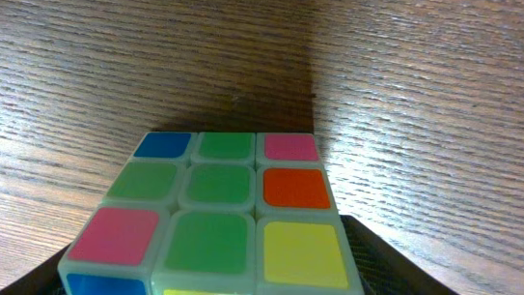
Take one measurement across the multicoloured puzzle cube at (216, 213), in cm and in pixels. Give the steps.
Real size ≈ 5.4 cm
Endpoints: (93, 213), (337, 213)
Size in pixels = 337 − 93 = 244 px
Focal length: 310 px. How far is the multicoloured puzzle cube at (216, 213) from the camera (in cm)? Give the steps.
Distance = focal length × real size / size in pixels = 310 × 5.4 / 244 = 6.9 cm
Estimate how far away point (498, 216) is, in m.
0.106
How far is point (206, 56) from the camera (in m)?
0.094
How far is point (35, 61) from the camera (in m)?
0.102
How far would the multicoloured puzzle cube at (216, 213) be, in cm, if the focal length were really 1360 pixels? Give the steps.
Distance = focal length × real size / size in pixels = 1360 × 5.4 / 244 = 30.1 cm
